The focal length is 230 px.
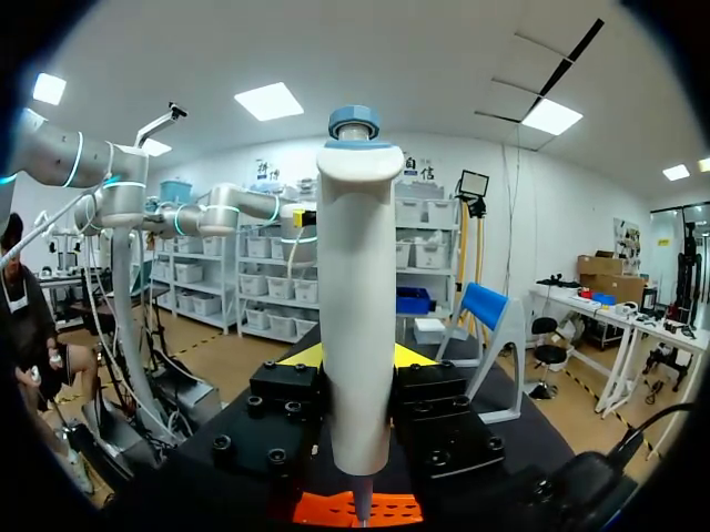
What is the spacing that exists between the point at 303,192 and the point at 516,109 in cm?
244.5

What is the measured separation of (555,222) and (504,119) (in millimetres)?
1562

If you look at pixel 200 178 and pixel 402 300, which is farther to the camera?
pixel 200 178

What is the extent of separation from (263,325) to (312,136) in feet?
8.120

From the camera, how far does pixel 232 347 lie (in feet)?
7.049

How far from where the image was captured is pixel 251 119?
2.259m

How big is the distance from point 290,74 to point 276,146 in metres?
1.437

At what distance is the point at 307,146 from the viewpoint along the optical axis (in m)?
2.814

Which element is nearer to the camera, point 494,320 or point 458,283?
point 494,320

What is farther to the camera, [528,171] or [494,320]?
[528,171]

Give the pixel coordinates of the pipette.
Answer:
(357, 277)

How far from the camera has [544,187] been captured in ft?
7.720

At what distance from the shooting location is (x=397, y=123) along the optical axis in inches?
95.93

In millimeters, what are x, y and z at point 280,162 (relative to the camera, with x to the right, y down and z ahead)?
(-1084, -1313, 2875)

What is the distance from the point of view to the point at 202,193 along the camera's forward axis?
10.101 ft

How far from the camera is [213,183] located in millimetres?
3046

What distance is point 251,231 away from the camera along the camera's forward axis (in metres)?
2.628

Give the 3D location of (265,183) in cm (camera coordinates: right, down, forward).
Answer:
(-128.4, -102.9, 290.7)
